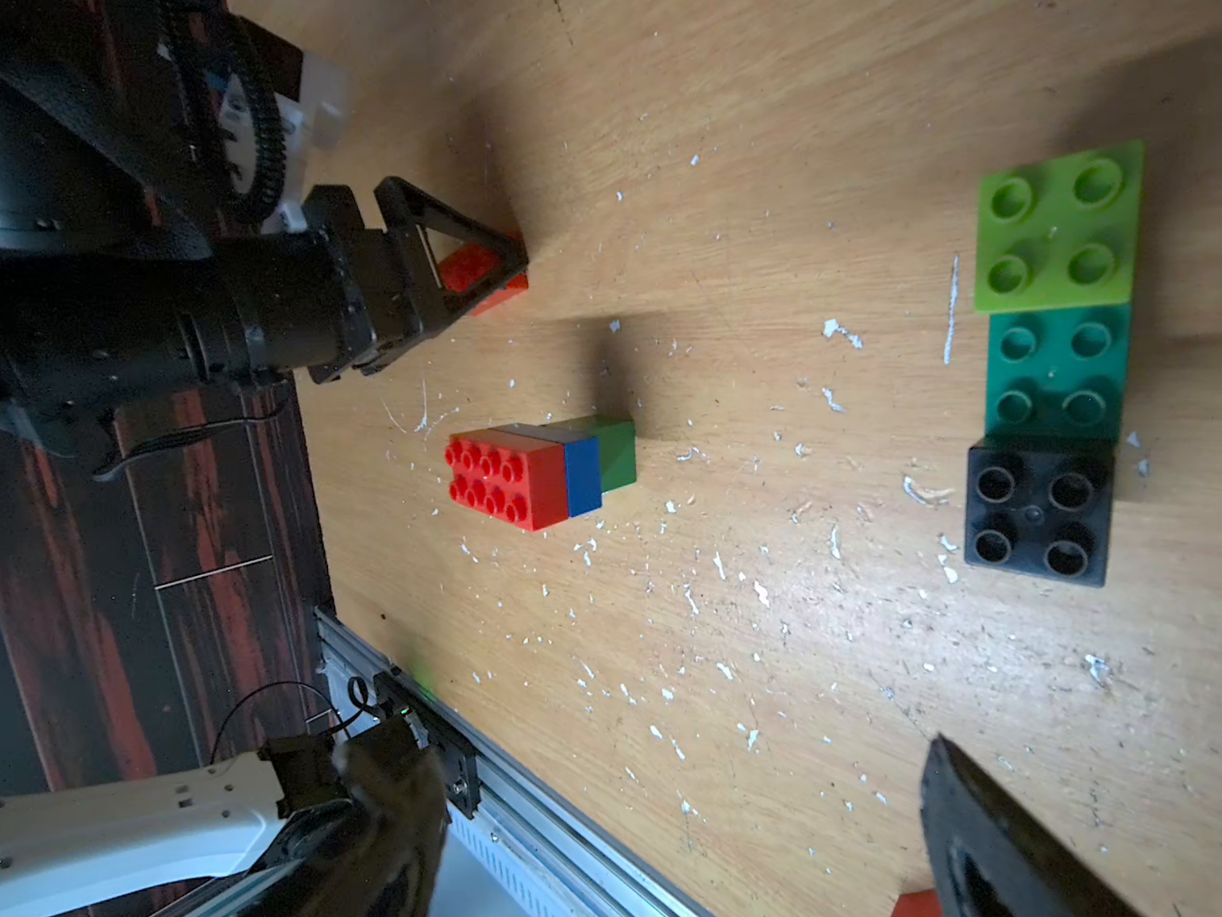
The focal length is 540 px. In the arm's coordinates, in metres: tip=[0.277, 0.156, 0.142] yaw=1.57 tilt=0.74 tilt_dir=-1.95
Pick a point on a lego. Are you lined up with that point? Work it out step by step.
Lego: pixel (1060, 209)
Where the gripper would land, going straight down: (916, 552)
Gap right in the picture ≈ 0.034 m
Gap up in the picture ≈ 0.097 m
Picture right, in the arm's axes = (cos(yaw), sin(yaw)) = (cos(1.57), sin(1.57)) = (0.001, 1.000)
Picture up, in the arm's axes = (-sin(yaw), cos(yaw)) = (-1.000, 0.001)
Move = gap right × picture right + gap up × picture up = 0.034 × (0.001, 1.000) + 0.097 × (-1.000, 0.001) = (-0.097, 0.034) m
Target = tip + move = (0.277, 0.156) + (-0.097, 0.034) = (0.180, 0.190) m
Length of the move = √((-0.097)² + 0.034²) = 0.103 m
Lined up (within 0.02 m)? 0.103 ≥ 0.02, so no
